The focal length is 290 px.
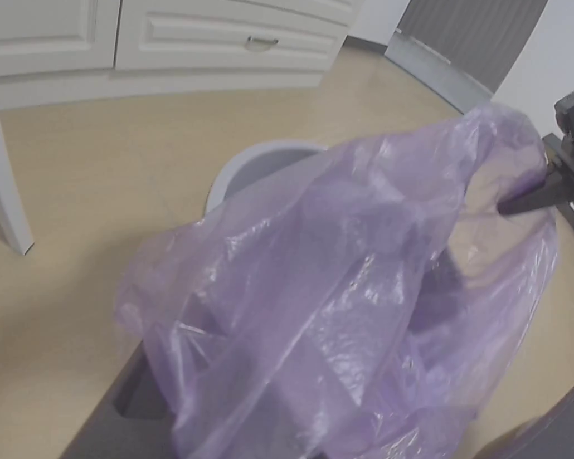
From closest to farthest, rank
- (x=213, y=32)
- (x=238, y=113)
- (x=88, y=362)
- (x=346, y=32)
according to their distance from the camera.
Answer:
1. (x=88, y=362)
2. (x=213, y=32)
3. (x=238, y=113)
4. (x=346, y=32)

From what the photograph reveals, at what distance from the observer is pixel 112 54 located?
0.429 metres

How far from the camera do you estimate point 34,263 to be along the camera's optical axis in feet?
0.927

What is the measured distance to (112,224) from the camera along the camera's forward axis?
373 mm

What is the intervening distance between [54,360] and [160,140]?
0.430 m

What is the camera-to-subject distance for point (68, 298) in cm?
28.9

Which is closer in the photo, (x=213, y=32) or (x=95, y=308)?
(x=95, y=308)

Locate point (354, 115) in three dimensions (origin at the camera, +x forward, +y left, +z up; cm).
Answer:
(103.0, -26.2, 40.2)

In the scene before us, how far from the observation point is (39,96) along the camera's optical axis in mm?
392

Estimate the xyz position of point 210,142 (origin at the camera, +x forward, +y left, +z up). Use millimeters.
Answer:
(583, 157, 183)

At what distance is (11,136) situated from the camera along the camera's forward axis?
1.123ft

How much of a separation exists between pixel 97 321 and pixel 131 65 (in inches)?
20.02

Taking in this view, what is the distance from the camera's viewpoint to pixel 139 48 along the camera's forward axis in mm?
460

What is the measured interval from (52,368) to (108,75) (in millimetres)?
557

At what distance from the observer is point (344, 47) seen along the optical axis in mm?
1816

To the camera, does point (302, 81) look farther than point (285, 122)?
Yes

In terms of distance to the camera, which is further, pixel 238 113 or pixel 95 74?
pixel 238 113

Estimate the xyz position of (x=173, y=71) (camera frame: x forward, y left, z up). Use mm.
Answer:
(578, 255, 372)

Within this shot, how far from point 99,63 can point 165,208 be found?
0.340 m

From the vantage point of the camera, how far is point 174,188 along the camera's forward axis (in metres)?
0.466

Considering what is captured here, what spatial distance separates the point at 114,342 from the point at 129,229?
0.166 metres

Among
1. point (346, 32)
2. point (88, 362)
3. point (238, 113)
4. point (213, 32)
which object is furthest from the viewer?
point (346, 32)

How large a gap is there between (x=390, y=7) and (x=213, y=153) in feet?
7.343
